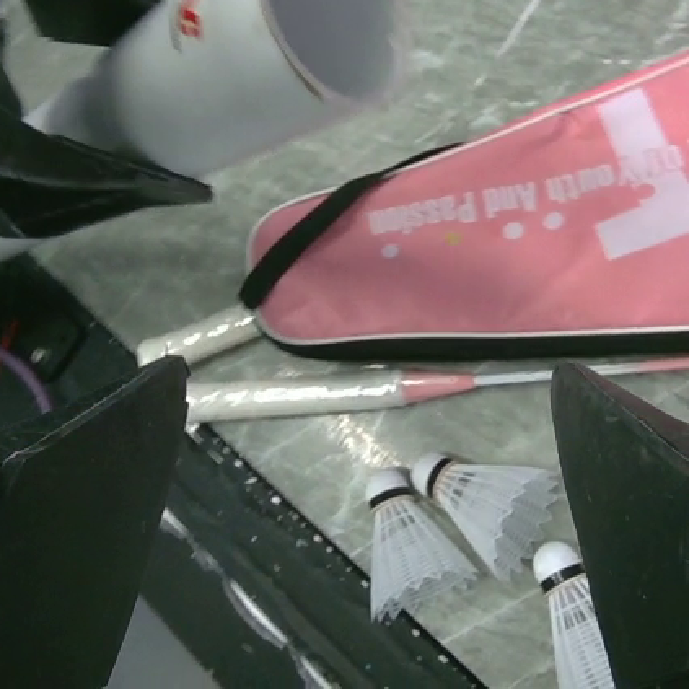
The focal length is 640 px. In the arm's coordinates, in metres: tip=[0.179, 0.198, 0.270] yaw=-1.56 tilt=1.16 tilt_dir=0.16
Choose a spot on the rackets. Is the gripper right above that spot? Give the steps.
Rackets: pixel (326, 391)
Going straight down, the gripper lands at: (530, 428)
Error right in the picture ≈ -0.123 m
Error up in the picture ≈ 0.024 m
Picture right, in the arm's axes = (cos(yaw), sin(yaw)) = (cos(-1.56), sin(-1.56)) = (0.011, -1.000)
Picture up, in the arm's axes = (-sin(yaw), cos(yaw)) = (1.000, 0.011)
Move = error right × picture right + error up × picture up = -0.123 × (0.011, -1.000) + 0.024 × (1.000, 0.011) = (0.023, 0.123) m
New position = tip + move = (0.179, 0.198) + (0.023, 0.123) = (0.202, 0.321) m
Distance to move = √(0.023² + 0.123²) = 0.125 m
Lined up (within 0.02 m)? 0.125 ≥ 0.02, so no
